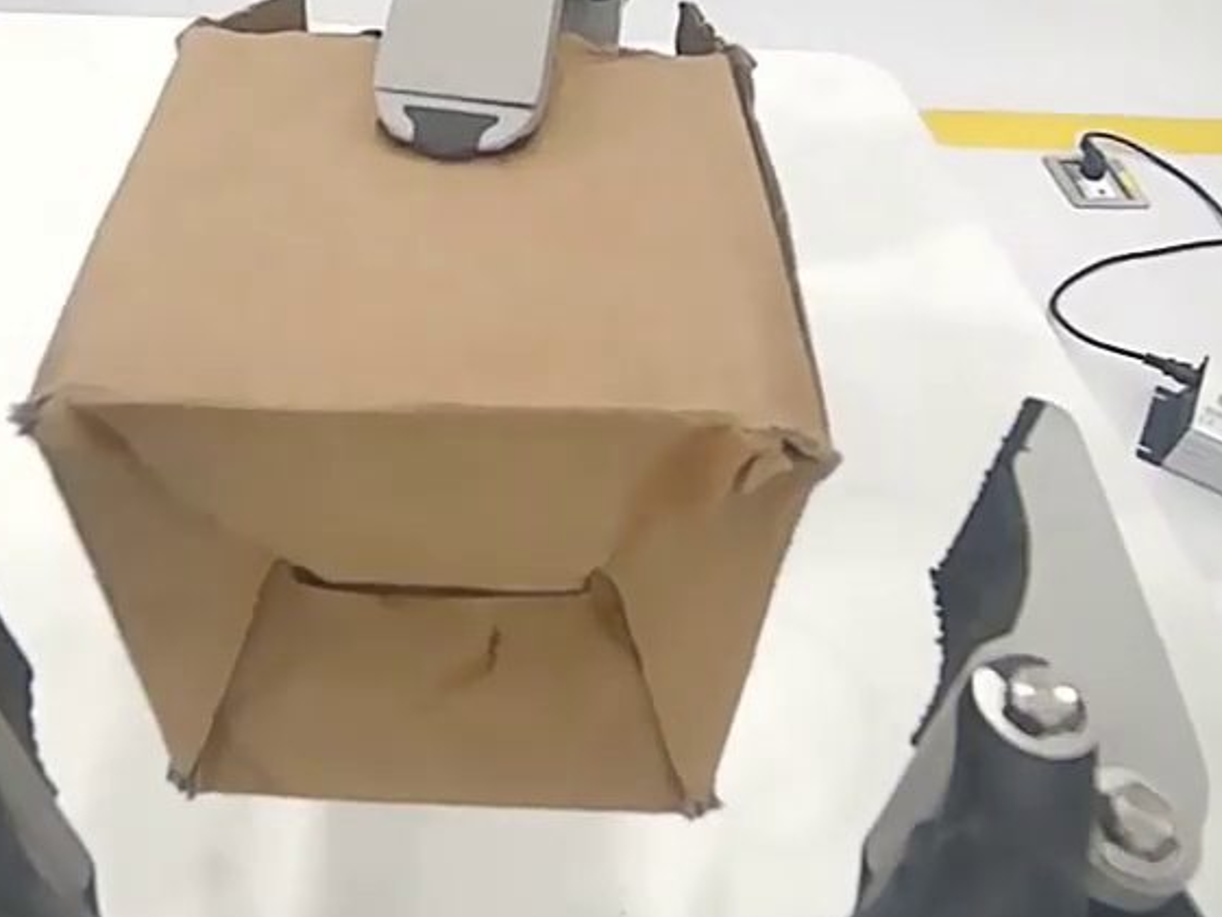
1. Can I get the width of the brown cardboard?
78 millimeters.
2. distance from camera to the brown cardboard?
110 millimeters.
